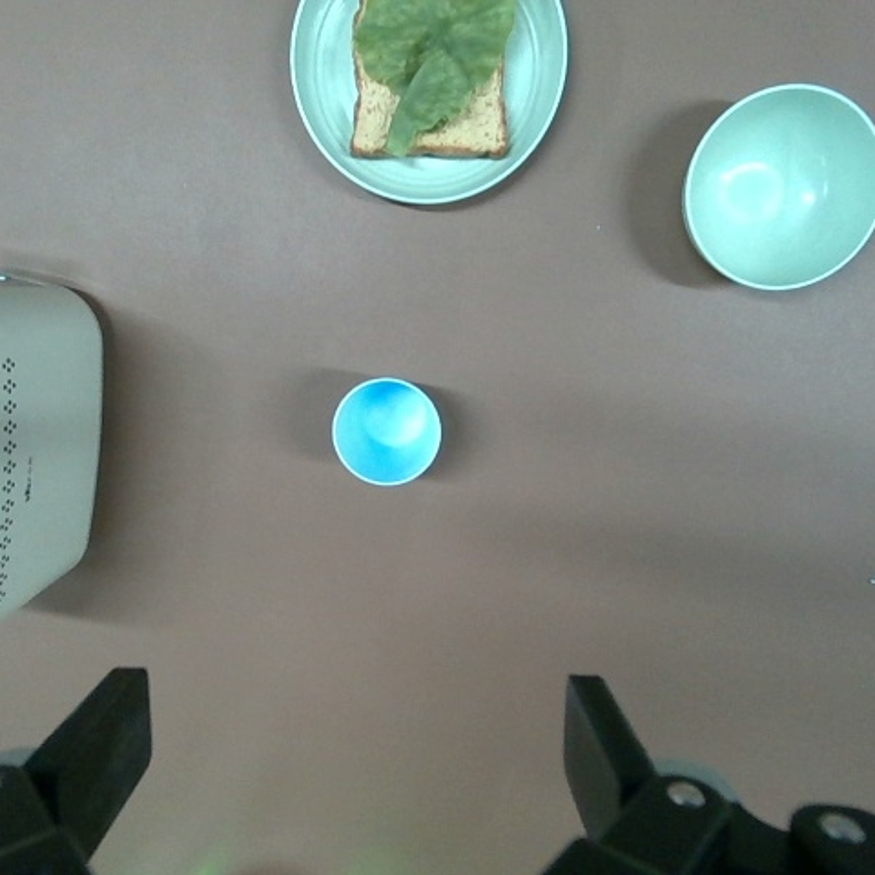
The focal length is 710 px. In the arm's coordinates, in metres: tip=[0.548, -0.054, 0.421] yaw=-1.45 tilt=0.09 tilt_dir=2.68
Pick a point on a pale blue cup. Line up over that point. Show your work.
Pale blue cup: at (387, 423)
Spot straight below the gripper: (416, 438)
Gap right in the picture ≈ -0.024 m
Gap up in the picture ≈ 0.011 m
Picture right, in the arm's axes = (cos(yaw), sin(yaw)) = (cos(-1.45), sin(-1.45)) = (0.121, -0.993)
Picture up, in the arm's axes = (-sin(yaw), cos(yaw)) = (0.993, 0.121)
Move = gap right × picture right + gap up × picture up = -0.024 × (0.121, -0.993) + 0.011 × (0.993, 0.121) = (0.008, 0.025) m
Goal = tip + move = (0.548, -0.054) + (0.008, 0.025) = (0.556, -0.029) m
Distance to move = √(0.008² + 0.025²) = 0.026 m
Lined up before moving (within 0.02 m)? 0.026 ≥ 0.02, so no
